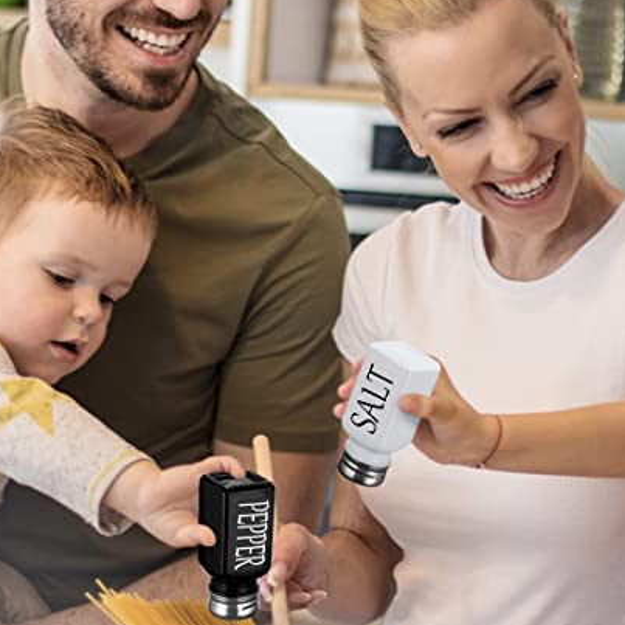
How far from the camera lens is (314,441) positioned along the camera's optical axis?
1774mm

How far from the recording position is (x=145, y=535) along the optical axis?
1.75m

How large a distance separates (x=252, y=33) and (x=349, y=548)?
51.2 inches

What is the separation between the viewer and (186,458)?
1778mm

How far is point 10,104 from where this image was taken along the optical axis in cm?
163

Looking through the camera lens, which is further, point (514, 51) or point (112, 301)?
point (112, 301)

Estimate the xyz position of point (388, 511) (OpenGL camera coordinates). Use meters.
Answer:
(0.06, -0.17, -1.48)

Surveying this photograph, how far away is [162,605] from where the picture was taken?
1.21 m

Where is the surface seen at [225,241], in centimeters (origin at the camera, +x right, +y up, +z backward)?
(-9, 7, -173)

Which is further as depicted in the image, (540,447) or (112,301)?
(112,301)

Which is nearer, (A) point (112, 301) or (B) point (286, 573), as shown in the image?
(B) point (286, 573)

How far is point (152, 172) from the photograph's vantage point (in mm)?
1732

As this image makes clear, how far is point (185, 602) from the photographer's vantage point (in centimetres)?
124

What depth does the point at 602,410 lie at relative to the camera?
1262 mm

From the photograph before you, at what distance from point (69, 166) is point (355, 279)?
27cm

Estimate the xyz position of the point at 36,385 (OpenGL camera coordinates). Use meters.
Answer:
(-0.22, -0.06, -1.39)

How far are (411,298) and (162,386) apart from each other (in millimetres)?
333

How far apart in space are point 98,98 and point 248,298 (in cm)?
24

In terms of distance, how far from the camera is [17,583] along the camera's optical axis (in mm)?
1591

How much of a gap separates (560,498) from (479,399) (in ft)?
0.36

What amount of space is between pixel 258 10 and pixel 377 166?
11.8 inches
